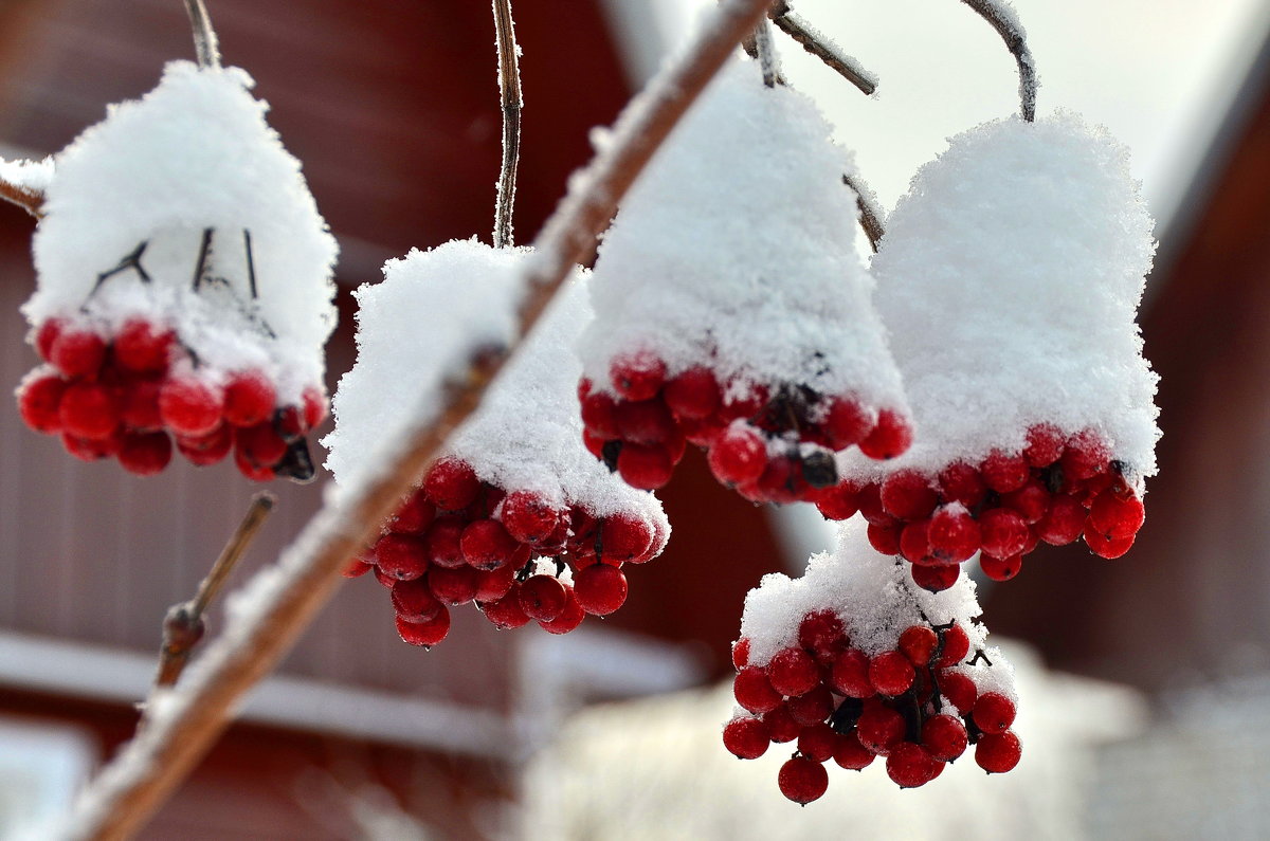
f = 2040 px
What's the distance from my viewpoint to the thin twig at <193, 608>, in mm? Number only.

323

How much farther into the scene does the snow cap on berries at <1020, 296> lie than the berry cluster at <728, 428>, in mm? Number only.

58

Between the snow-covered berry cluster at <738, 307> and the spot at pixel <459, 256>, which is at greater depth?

spot at pixel <459, 256>

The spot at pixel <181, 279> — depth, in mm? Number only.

332

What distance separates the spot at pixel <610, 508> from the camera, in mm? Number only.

403

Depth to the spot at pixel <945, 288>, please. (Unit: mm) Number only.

383

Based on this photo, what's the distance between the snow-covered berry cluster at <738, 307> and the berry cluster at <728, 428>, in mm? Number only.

22

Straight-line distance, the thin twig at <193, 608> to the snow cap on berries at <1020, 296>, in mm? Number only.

162

